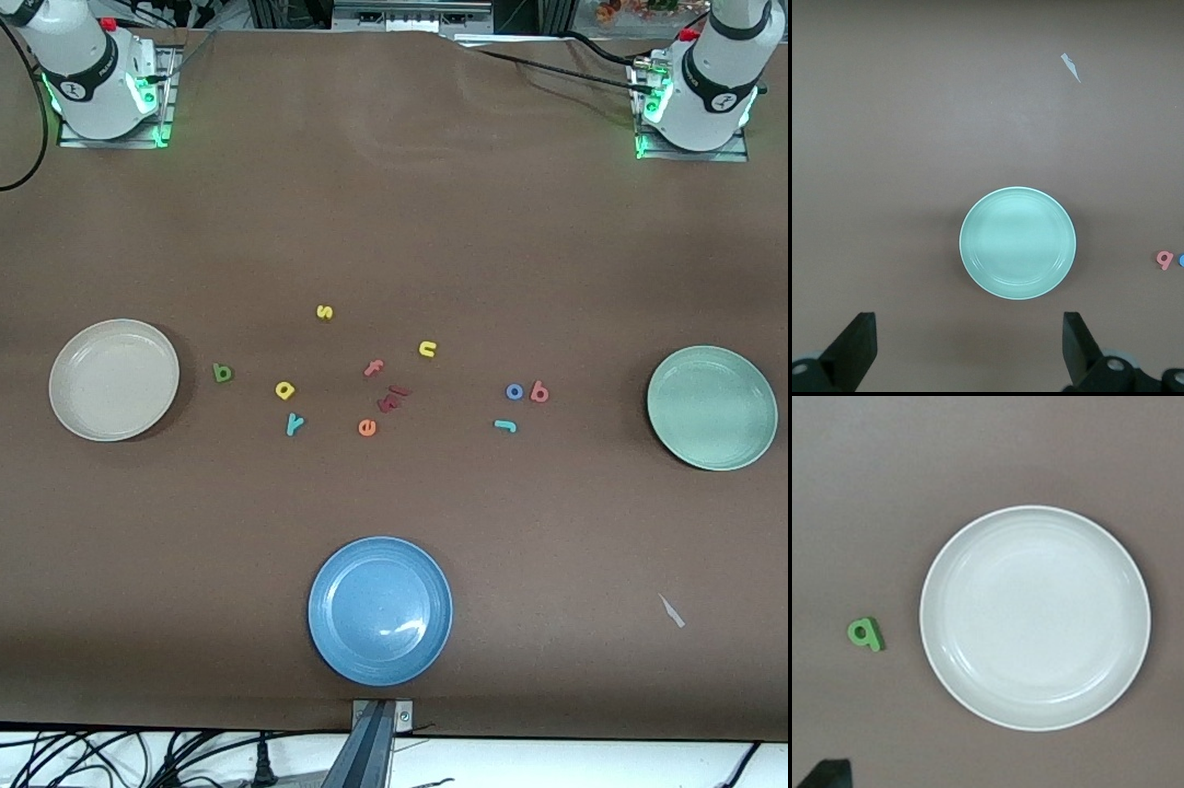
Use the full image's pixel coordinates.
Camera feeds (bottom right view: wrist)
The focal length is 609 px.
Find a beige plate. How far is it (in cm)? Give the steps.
Pixel: (1037, 619)
Opposite edges: (919, 618), (1150, 618)
Apparent span = 1150 − 919 = 231 px
Physical span ≈ 19.9 cm
Distance = focal length × physical span / apparent span = 609 × 19.9 / 231 = 52.5 cm
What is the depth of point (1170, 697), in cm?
54.9
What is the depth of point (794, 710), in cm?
56.9
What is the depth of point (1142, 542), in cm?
53.2
